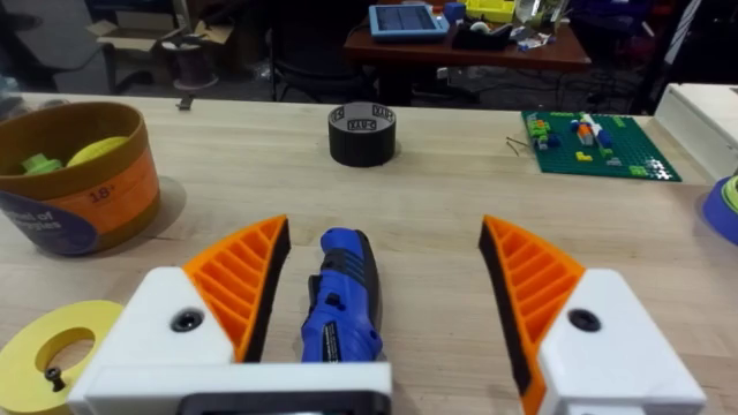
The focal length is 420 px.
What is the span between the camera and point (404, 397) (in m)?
0.292

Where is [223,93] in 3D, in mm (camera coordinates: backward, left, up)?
(-2767, 992, 706)

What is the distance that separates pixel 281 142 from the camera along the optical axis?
0.565m

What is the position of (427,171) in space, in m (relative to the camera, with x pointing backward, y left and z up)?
(-0.515, -0.065, 0.037)

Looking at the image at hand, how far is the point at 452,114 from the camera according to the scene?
0.632 metres

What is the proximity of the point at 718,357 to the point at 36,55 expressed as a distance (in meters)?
3.697

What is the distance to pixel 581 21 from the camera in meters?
2.760

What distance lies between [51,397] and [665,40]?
6.583 ft

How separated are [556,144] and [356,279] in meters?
0.370

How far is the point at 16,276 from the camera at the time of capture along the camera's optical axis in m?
0.375

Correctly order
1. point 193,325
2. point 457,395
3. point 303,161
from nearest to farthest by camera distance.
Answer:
point 193,325 < point 457,395 < point 303,161

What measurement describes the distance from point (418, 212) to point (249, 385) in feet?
1.204

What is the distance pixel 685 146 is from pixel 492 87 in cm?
226.2

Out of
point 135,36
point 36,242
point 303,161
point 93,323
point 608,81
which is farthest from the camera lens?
point 135,36

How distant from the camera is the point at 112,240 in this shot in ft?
1.305

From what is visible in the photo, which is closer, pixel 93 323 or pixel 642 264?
pixel 93 323

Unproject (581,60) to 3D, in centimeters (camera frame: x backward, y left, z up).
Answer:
(-111.8, -55.1, 37.4)

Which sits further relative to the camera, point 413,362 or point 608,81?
point 608,81

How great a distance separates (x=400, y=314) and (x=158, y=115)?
0.488 meters

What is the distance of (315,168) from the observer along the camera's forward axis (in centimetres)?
51.6

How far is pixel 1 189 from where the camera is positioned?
331 mm

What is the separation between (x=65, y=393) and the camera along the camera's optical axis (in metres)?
0.276

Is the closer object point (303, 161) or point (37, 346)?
point (37, 346)
